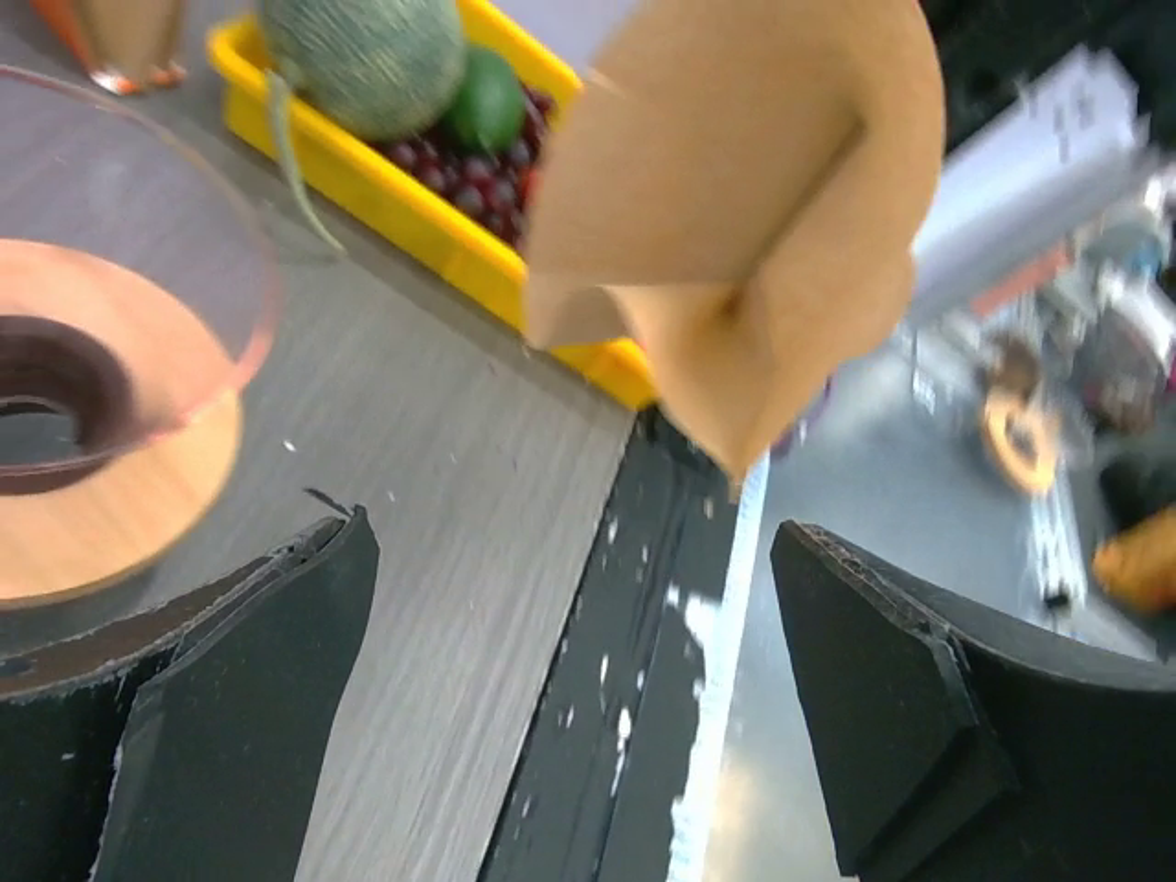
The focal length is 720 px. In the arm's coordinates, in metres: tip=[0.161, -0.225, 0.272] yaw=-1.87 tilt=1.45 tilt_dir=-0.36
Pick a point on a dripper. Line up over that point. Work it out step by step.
Dripper: at (92, 368)
Going straight down, the gripper lands at: (313, 733)
Offset right in the picture: about -0.113 m
Offset up in the picture: about 0.077 m
Picture right, in the arm's axes = (cos(yaw), sin(yaw)) = (cos(-1.87), sin(-1.87)) = (-0.295, -0.956)
Picture up, in the arm's axes = (-sin(yaw), cos(yaw)) = (0.956, -0.295)
Move = offset right * picture right + offset up * picture up = -0.113 * (-0.295, -0.956) + 0.077 * (0.956, -0.295) = (0.107, 0.085) m
Target = tip + move = (0.161, -0.225) + (0.107, 0.085) = (0.268, -0.140) m
Distance to move = sqrt(0.107^2 + 0.085^2) = 0.137 m
Lined up to begin with (within 0.02 m)? 0.137 >= 0.02, so no
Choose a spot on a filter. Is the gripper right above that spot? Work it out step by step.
Filter: at (735, 221)
Going straight down, the gripper lands at: (313, 733)
Offset right in the picture: about 0.024 m
Offset up in the picture: about 0.072 m
Picture right, in the arm's axes = (cos(yaw), sin(yaw)) = (cos(-1.87), sin(-1.87)) = (-0.295, -0.956)
Picture up, in the arm's axes = (-sin(yaw), cos(yaw)) = (0.956, -0.295)
Move = offset right * picture right + offset up * picture up = 0.024 * (-0.295, -0.956) + 0.072 * (0.956, -0.295) = (0.062, -0.044) m
Target = tip + move = (0.161, -0.225) + (0.062, -0.044) = (0.223, -0.269) m
Distance to move = sqrt(0.062^2 + (-0.044)^2) = 0.076 m
Lined up (within 0.02 m)? 0.076 >= 0.02, so no
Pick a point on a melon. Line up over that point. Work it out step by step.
Melon: at (359, 45)
Going straight down, the gripper lands at: (313, 733)
Offset right in the picture: about -0.066 m, ignoring height (the point only appears right of the landing spot because of the viewpoint)
Offset up in the picture: about 0.332 m
Picture right, in the arm's axes = (cos(yaw), sin(yaw)) = (cos(-1.87), sin(-1.87)) = (-0.295, -0.956)
Picture up, in the arm's axes = (-sin(yaw), cos(yaw)) = (0.956, -0.295)
Move = offset right * picture right + offset up * picture up = -0.066 * (-0.295, -0.956) + 0.332 * (0.956, -0.295) = (0.337, -0.035) m
Target = tip + move = (0.161, -0.225) + (0.337, -0.035) = (0.498, -0.260) m
Distance to move = sqrt(0.337^2 + (-0.035)^2) = 0.339 m
Lined up to begin with (within 0.02 m)? 0.339 >= 0.02, so no
